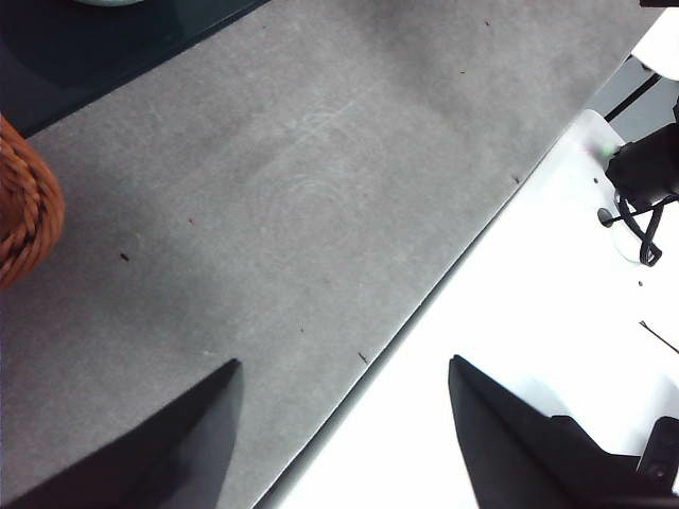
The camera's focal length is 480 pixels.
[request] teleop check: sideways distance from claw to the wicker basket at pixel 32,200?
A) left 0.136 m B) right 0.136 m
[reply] A
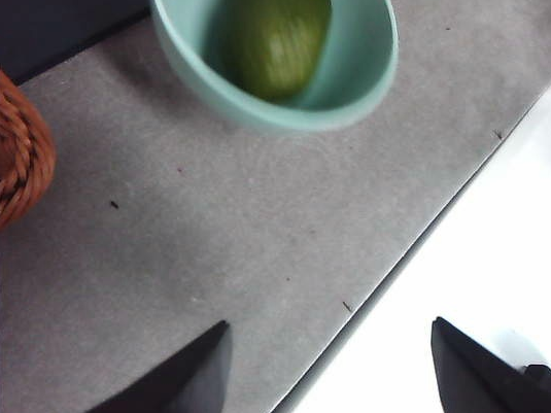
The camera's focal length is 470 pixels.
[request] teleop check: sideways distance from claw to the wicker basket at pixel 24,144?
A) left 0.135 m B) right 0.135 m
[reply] A
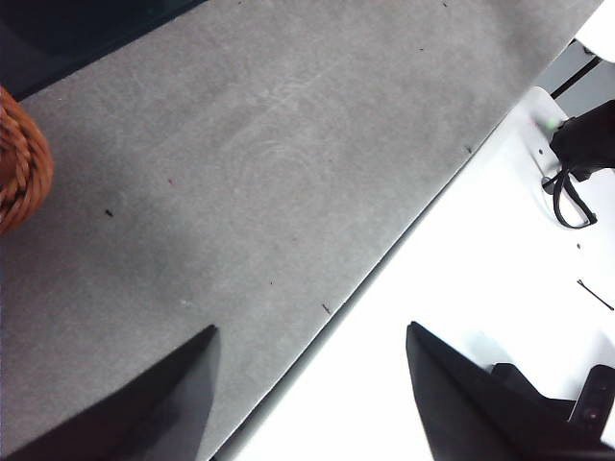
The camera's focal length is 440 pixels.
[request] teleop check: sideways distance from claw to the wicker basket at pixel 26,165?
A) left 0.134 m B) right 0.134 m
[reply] A
